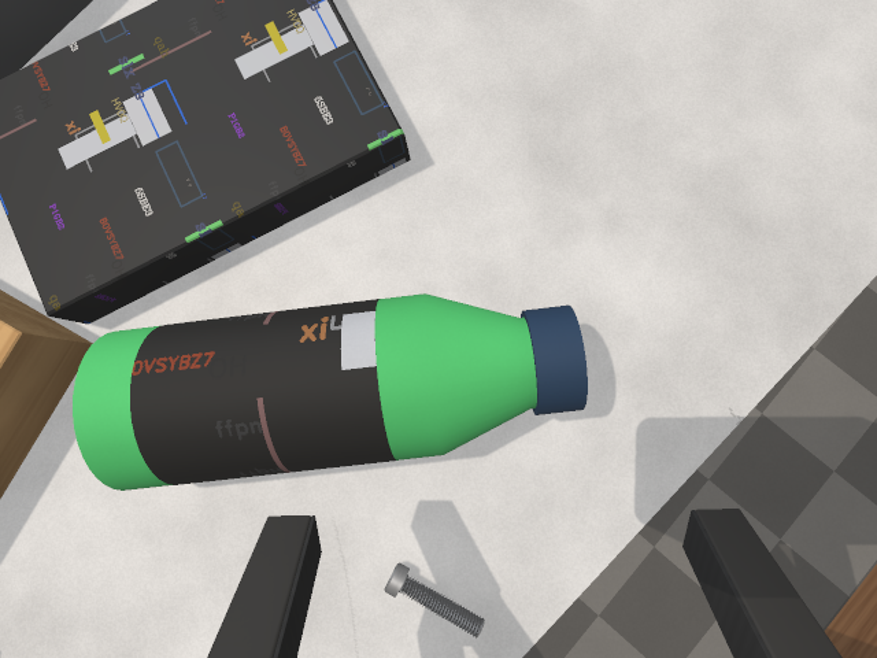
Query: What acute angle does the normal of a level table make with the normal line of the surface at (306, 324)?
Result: About 44°
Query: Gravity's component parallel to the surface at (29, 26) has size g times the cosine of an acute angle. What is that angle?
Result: About 0°
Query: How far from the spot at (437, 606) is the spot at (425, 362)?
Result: About 81 millimeters
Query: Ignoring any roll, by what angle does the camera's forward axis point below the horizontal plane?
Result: About 82°
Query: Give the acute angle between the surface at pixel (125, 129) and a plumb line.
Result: About 90°
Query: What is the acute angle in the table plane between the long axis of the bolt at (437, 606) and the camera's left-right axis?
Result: About 28°
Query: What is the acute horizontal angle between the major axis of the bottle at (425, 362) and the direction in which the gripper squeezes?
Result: About 5°
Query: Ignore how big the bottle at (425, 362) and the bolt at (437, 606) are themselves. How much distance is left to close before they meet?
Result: About 35 millimeters
